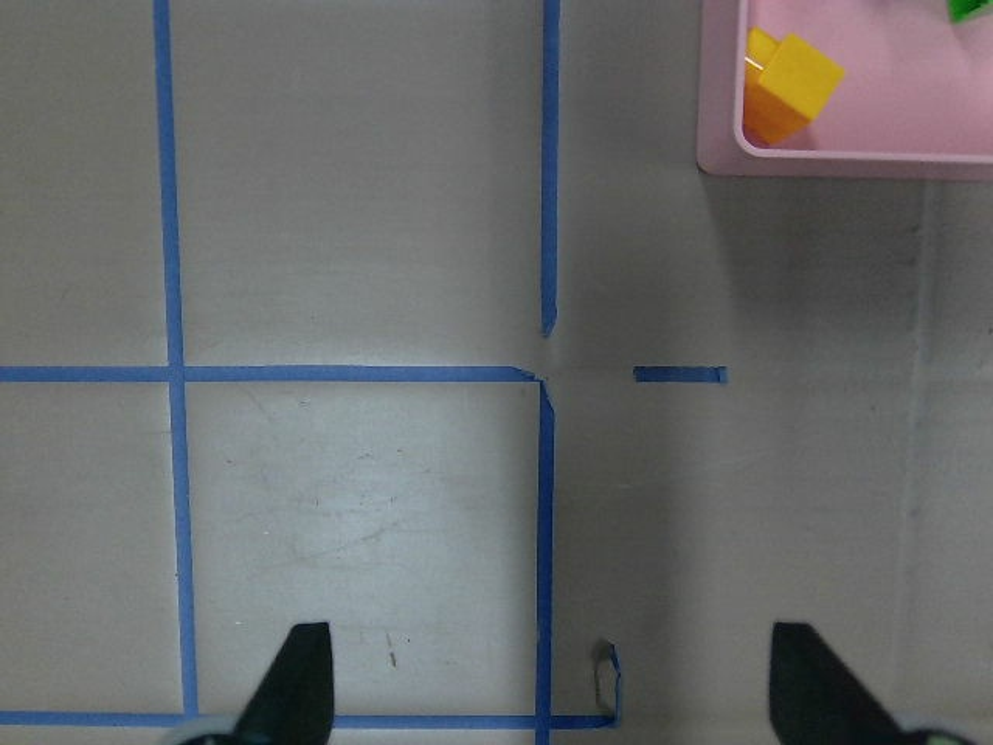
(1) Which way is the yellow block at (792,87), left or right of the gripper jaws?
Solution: right
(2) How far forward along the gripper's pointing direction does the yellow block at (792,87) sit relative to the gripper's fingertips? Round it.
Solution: 25cm
